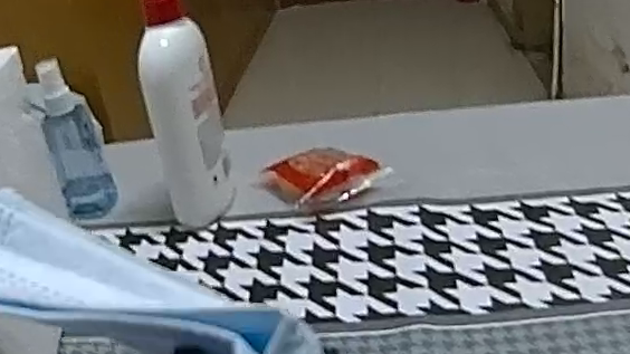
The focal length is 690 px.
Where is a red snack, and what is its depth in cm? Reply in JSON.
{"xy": [323, 174], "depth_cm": 48.7}
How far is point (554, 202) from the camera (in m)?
0.445
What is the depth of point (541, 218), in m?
0.432
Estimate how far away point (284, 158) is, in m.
0.574
